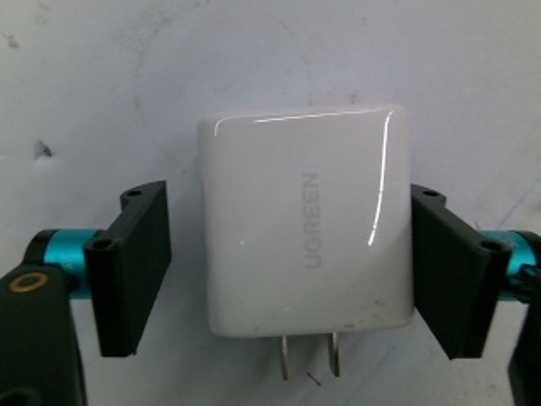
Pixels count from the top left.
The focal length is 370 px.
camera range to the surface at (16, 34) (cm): 9.9
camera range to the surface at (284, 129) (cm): 7.9
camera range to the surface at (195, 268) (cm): 10.4
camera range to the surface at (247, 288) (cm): 8.0
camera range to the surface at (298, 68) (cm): 10.5
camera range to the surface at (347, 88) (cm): 10.6
